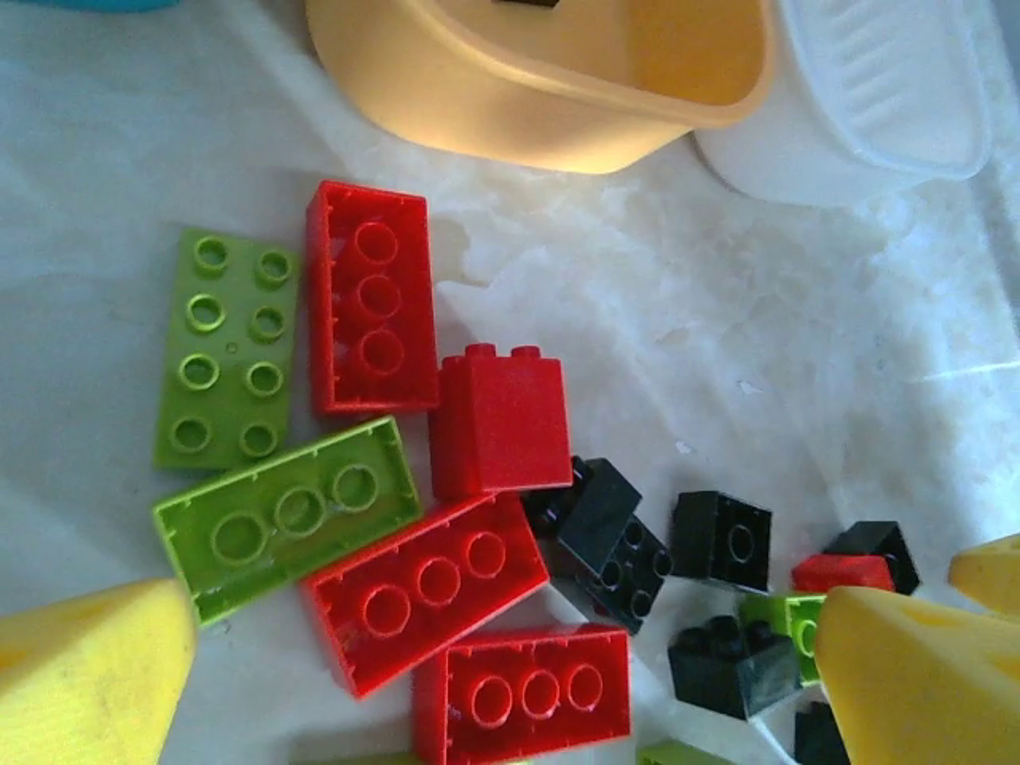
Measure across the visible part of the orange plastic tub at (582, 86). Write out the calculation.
Real span: about 14.4 cm
Opposite edges: (340, 86), (767, 86)
Span in the image = 767 - 340 = 427 px
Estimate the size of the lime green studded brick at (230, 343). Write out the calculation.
Real span: about 6.2 cm
Opposite edges: (216, 468), (243, 240)
Span in the image = sqrt((243 - 216)^2 + (468 - 240)^2) = 230 px
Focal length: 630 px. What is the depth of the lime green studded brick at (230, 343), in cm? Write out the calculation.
Distance from the camera = focal length * real span / span in the image = 630 * 6.2 / 230 = 17.0 cm
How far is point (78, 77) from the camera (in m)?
0.168
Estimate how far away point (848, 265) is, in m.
0.345
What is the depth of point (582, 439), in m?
0.231
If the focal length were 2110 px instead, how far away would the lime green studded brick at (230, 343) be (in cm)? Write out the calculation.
Distance from the camera = focal length * real span / span in the image = 2110 * 6.2 / 230 = 56.9 cm
